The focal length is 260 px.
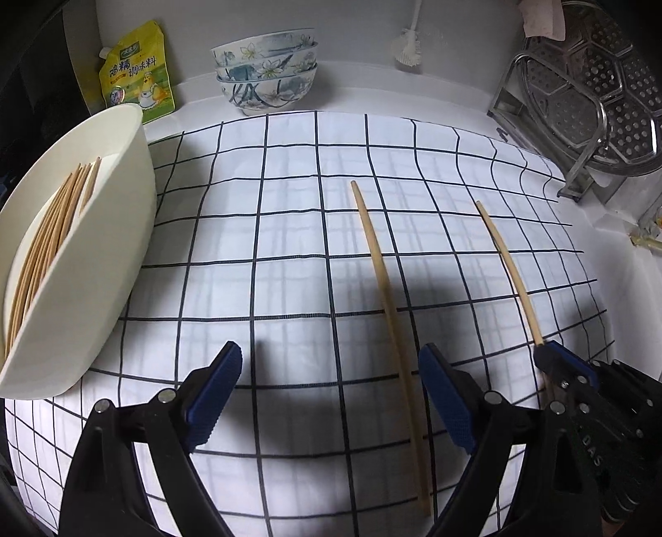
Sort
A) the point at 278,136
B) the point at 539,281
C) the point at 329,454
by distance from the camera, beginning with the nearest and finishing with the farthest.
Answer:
the point at 329,454
the point at 539,281
the point at 278,136

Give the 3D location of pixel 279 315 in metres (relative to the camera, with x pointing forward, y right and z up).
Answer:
(0.140, -0.029, -0.022)

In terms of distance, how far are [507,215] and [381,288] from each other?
0.526 feet

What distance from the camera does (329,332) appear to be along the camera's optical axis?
0.454ft

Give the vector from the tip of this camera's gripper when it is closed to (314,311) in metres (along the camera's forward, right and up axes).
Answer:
(0.013, -0.009, 0.015)

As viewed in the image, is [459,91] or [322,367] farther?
[459,91]

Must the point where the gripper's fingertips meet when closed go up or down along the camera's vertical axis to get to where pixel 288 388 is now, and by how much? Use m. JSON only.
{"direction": "down", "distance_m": 0.024}

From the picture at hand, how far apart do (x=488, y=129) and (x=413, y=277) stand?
0.342 meters

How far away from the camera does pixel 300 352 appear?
0.433ft

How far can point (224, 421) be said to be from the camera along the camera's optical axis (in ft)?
0.361

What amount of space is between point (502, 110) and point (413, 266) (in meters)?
0.431

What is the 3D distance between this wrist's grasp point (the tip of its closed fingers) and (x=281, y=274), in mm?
52

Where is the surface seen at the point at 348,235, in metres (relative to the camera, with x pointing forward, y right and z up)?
(0.170, 0.012, 0.028)

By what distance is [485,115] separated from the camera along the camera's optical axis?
0.328 m

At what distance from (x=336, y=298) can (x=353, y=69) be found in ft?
1.148

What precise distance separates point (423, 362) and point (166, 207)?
0.213m

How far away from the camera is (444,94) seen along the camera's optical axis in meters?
0.313

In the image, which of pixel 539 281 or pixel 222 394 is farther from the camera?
pixel 539 281

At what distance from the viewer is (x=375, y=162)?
0.208 meters

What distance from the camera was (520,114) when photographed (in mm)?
313

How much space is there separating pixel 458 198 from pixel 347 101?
204mm

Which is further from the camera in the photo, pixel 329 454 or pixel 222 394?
pixel 329 454

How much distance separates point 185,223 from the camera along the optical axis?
165 mm

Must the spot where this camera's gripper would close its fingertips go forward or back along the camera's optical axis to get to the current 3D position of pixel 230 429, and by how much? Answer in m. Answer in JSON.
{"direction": "back", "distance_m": 0.022}

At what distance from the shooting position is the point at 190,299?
14.0 cm

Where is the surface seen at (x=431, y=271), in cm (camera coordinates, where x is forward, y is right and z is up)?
(16.2, 6.8, 0.4)

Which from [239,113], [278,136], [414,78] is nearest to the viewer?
[278,136]
